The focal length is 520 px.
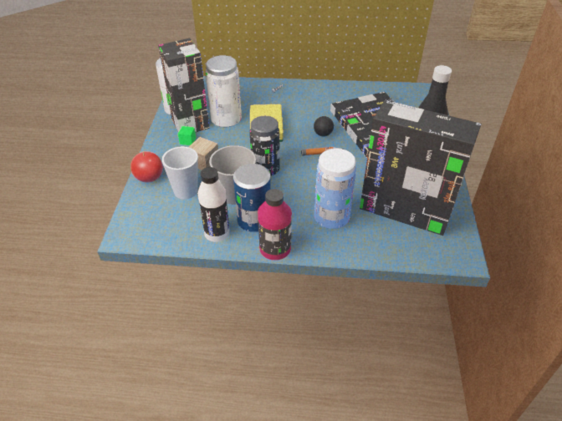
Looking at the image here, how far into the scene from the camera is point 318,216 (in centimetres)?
98.1

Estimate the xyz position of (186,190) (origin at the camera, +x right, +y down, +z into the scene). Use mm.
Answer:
(-190, -41, 1027)

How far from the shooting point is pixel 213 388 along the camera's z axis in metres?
1.629

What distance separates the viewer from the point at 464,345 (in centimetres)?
164.5

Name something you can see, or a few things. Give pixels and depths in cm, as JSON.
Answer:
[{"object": "can", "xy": [250, 194], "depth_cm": 90.8}, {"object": "box", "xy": [185, 84], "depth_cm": 111.0}, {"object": "jar", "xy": [334, 188], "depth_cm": 90.9}]

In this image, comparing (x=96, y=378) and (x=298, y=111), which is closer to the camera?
(x=298, y=111)

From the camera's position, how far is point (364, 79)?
5.718 ft

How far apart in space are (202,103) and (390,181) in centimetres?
47.3

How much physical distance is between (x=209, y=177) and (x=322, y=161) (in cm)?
19.8

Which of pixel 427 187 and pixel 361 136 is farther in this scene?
pixel 361 136

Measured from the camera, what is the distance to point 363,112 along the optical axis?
122.3 centimetres

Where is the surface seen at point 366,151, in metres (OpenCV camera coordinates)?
(0.185, -0.128, 1.129)

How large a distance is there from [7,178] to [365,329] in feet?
5.704

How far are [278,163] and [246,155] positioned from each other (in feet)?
0.289

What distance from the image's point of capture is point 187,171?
98.9 cm

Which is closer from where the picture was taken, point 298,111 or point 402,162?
point 402,162

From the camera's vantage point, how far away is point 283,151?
1.155 meters

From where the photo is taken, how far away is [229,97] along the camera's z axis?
115.8 cm
